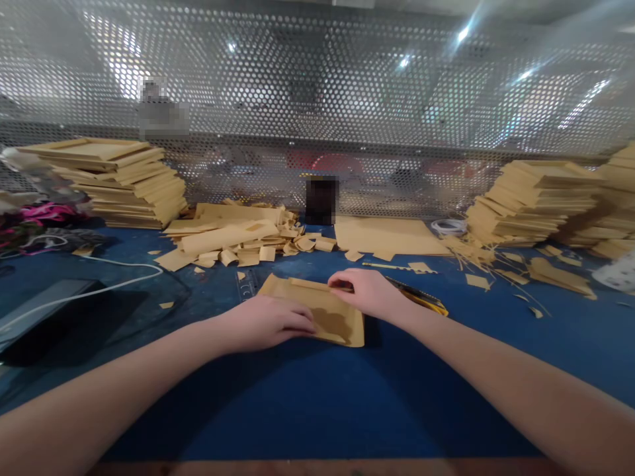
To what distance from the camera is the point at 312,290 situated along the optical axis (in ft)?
1.211

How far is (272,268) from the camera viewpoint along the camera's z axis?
42.0cm

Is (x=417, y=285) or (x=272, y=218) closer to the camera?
(x=417, y=285)

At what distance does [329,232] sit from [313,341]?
34.6 cm

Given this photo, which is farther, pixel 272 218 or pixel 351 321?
pixel 272 218

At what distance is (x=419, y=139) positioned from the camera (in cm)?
46.0

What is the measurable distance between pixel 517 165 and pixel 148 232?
886mm

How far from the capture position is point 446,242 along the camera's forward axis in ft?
1.810

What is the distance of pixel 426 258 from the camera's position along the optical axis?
487mm

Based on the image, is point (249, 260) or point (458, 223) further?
point (458, 223)

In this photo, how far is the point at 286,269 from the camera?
1.367ft

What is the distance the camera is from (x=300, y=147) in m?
0.478

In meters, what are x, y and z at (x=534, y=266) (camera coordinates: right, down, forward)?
(0.491, 0.085, 0.476)

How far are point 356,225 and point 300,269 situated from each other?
0.244 meters

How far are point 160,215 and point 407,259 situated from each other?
1.944 ft

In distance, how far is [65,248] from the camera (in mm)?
405

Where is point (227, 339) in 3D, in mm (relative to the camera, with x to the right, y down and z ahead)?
(-100, 148, 226)

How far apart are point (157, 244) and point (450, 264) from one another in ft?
2.184

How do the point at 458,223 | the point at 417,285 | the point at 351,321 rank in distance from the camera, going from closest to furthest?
1. the point at 351,321
2. the point at 417,285
3. the point at 458,223

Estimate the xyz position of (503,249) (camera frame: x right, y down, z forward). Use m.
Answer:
(0.478, 0.039, 0.542)

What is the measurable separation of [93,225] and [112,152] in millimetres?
286

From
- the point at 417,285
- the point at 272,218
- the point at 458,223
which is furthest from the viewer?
the point at 458,223

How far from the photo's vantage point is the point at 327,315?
33.2cm
